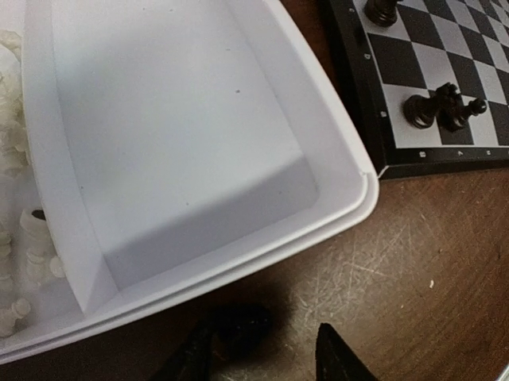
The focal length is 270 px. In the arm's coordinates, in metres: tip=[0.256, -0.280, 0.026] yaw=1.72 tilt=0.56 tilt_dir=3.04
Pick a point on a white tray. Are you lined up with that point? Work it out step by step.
White tray: pixel (199, 152)
Going straight down, the gripper lands at: (259, 324)
Gap right in the image ~ -0.026 m
Gap up in the image ~ 0.074 m
Image right, in the arm's axes = (cos(yaw), sin(yaw)) = (cos(1.72), sin(1.72)) = (-0.149, 0.989)
Image up, in the arm's axes = (-sin(yaw), cos(yaw)) = (-0.989, -0.149)
Move = gap right * image right + gap up * image up = -0.026 * (-0.149, 0.989) + 0.074 * (-0.989, -0.149) = (-0.069, -0.037) m
Target = tip + move = (0.256, -0.280) + (-0.069, -0.037) = (0.187, -0.317) m
Length of the move = sqrt((-0.069)**2 + (-0.037)**2) = 0.078 m
Lined up (within 0.02 m)? 0.078 >= 0.02, so no
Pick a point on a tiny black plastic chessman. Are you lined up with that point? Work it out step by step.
Tiny black plastic chessman: pixel (380, 11)
Going straight down, the gripper lands at: (259, 324)
Gap right in the image ~ 0.061 m
Gap up in the image ~ 0.155 m
Image right, in the arm's axes = (cos(yaw), sin(yaw)) = (cos(1.72), sin(1.72)) = (-0.149, 0.989)
Image up, in the arm's axes = (-sin(yaw), cos(yaw)) = (-0.989, -0.149)
Move = gap right * image right + gap up * image up = 0.061 * (-0.149, 0.989) + 0.155 * (-0.989, -0.149) = (-0.162, 0.037) m
Target = tip + move = (0.256, -0.280) + (-0.162, 0.037) = (0.094, -0.243) m
Length of the move = sqrt((-0.162)**2 + 0.037**2) = 0.166 m
Lined up (within 0.02 m)? 0.166 >= 0.02, so no
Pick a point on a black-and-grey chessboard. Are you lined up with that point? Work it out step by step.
Black-and-grey chessboard: pixel (441, 41)
Going straight down, the gripper lands at: (259, 324)
Gap right in the image ~ 0.114 m
Gap up in the image ~ 0.157 m
Image right, in the arm's axes = (cos(yaw), sin(yaw)) = (cos(1.72), sin(1.72)) = (-0.149, 0.989)
Image up, in the arm's axes = (-sin(yaw), cos(yaw)) = (-0.989, -0.149)
Move = gap right * image right + gap up * image up = 0.114 * (-0.149, 0.989) + 0.157 * (-0.989, -0.149) = (-0.172, 0.089) m
Target = tip + move = (0.256, -0.280) + (-0.172, 0.089) = (0.084, -0.191) m
Length of the move = sqrt((-0.172)**2 + 0.089**2) = 0.194 m
Lined up (within 0.02 m)? 0.194 >= 0.02, so no
